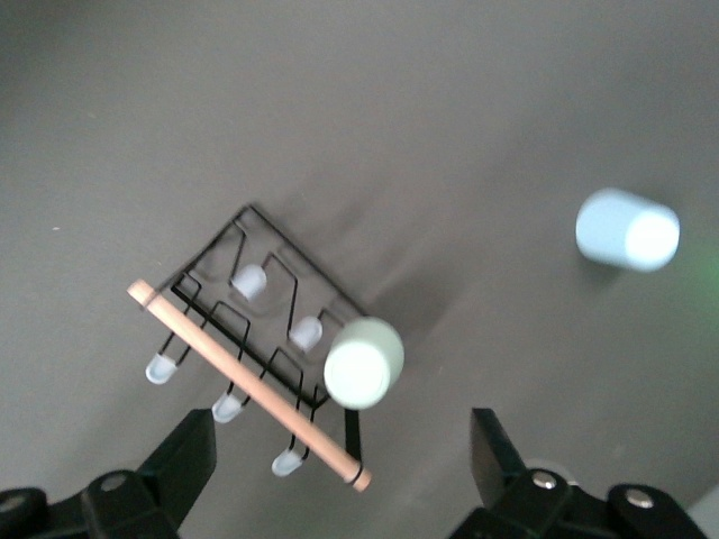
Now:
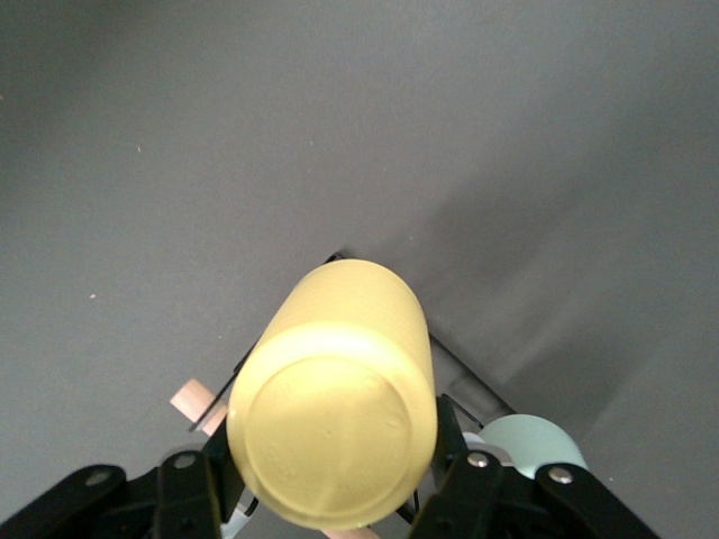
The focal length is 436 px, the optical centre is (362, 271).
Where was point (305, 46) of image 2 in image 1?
[226, 45]
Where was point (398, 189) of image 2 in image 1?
[295, 160]
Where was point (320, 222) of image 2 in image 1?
[237, 181]
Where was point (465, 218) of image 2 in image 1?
[343, 184]
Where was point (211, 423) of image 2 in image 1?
[156, 308]
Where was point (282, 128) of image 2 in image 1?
[208, 108]
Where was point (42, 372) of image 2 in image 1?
[15, 286]
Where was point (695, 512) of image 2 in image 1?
[492, 392]
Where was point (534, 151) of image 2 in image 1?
[394, 138]
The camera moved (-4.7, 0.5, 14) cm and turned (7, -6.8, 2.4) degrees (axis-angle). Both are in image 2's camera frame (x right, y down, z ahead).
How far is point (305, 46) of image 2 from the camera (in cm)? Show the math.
In image 1: (226, 45)
Lens distortion: small
Corrected for the turn = (226, 45) rotated by (-7, 6.8, -2.4) degrees = (279, 119)
Disparity in y = 119 - 46 = 73 px
Pixels from centre = 119 - 271 = -152 px
Depth = (focal length · move down - pixels from centre · move ahead) / disparity = (436 · 0.5 - (-152) · 14) / 73 = (218 - (-2128)) / 73 = 2346 / 73 = 32.1 cm
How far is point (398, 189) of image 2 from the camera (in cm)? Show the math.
In image 1: (295, 160)
Lens distortion: small
Corrected for the turn = (295, 160) rotated by (-7, 6.8, -2.4) degrees = (345, 218)
Disparity in x = 345 - 398 = -53 px
Pixels from centre = 345 - 362 = -17 px
Depth = (focal length · move right - pixels from centre · move ahead) / disparity = (436 · (-4.7) - (-17) · 14) / (-53) = (-2049.2 - (-238)) / (-53) = -1811.2 / (-53) = 34.2 cm
